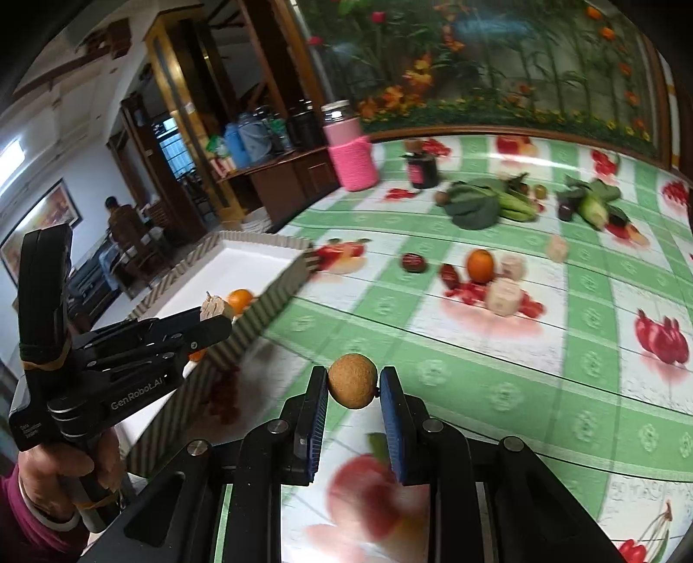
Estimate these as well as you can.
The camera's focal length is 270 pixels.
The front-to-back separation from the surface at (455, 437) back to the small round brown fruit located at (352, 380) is 4.0cm.
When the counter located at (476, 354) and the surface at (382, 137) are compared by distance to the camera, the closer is the counter located at (476, 354).
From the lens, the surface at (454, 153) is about 46.7cm away.
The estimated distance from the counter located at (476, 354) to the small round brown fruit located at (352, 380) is 12.0cm.
